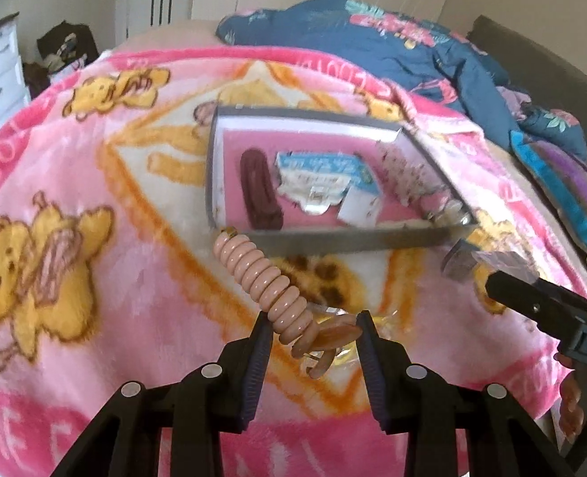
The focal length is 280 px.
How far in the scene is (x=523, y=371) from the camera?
0.652 feet

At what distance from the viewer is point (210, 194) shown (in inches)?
9.35

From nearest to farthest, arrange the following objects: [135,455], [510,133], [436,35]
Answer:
[135,455] < [436,35] < [510,133]

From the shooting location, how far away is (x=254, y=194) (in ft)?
0.925

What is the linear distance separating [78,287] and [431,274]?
1.097ft

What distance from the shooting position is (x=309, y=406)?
166 mm

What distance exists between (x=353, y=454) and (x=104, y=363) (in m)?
0.188

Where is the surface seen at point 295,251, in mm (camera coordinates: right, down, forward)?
(2, 11, 242)

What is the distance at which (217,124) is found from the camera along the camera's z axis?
34.1 cm

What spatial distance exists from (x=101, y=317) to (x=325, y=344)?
17.2cm

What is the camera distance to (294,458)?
140mm

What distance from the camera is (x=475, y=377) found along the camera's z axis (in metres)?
0.190

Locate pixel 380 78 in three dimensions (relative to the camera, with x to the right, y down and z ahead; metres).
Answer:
(0.190, -0.370, 0.531)

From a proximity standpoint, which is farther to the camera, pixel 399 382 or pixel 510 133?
pixel 510 133

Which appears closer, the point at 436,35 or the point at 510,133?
the point at 436,35

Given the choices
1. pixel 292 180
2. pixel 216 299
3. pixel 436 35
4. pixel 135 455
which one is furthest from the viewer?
pixel 436 35

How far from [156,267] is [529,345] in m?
0.411

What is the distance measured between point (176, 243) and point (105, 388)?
0.141 metres

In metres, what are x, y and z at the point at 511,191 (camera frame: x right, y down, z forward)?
(0.414, -0.098, 0.402)

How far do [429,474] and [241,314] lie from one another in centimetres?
18.1

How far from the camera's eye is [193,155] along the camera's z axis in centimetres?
31.2

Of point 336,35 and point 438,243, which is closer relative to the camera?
point 438,243

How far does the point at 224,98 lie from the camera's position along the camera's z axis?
426mm
